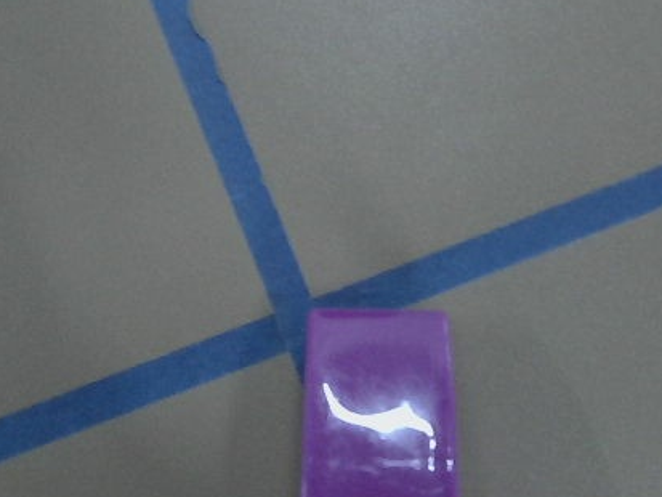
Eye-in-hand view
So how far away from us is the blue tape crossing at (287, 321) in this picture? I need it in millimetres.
183 mm

